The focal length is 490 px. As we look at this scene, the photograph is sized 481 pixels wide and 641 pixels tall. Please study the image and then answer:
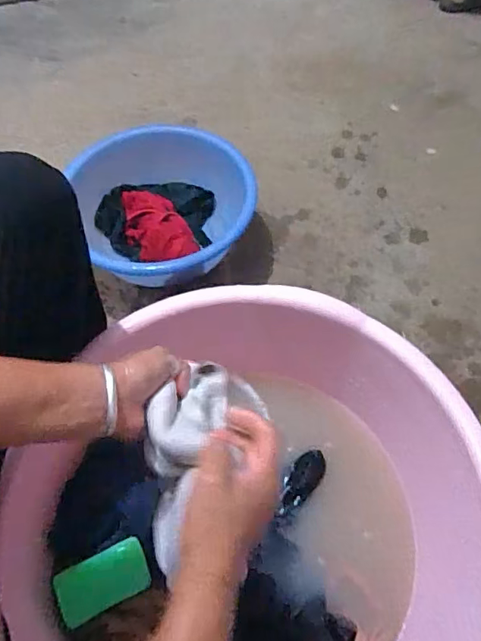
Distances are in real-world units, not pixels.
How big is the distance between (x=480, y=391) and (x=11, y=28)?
4.934 feet

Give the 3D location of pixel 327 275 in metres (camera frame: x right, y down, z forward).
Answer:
(0.170, -0.088, 0.947)

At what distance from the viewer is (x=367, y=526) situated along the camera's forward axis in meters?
0.68

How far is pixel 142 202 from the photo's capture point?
3.086 ft

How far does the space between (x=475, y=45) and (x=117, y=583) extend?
1502 millimetres

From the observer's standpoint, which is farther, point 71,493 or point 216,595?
point 71,493

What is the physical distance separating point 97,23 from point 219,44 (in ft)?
1.23

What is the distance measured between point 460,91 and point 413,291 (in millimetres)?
612

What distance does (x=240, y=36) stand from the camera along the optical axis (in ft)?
4.36

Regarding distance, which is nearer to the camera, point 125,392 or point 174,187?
point 125,392

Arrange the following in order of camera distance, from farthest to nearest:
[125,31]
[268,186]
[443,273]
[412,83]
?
[125,31]
[412,83]
[268,186]
[443,273]

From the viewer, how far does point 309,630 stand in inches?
23.47

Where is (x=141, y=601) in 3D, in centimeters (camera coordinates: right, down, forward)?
(-11.4, 32.5, 56.0)

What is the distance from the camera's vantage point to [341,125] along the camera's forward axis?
3.835 ft

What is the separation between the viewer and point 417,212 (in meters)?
1.02

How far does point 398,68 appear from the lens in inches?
50.10

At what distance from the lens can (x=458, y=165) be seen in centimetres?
109.0

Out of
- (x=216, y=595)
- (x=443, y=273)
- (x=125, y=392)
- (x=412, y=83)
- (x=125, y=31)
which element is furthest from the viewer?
(x=125, y=31)

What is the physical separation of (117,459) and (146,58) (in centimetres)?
110.7

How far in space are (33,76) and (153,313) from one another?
0.96 metres

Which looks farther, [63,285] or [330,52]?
[330,52]

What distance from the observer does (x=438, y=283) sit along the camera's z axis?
3.058 ft

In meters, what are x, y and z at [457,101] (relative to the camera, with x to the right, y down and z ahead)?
(0.528, -0.533, 1.178)
